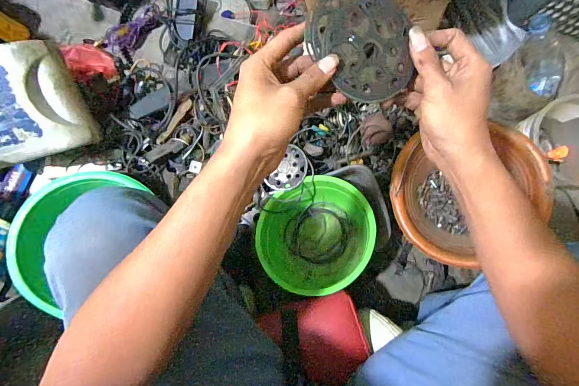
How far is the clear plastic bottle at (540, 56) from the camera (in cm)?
67.4
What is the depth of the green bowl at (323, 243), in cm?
67.9
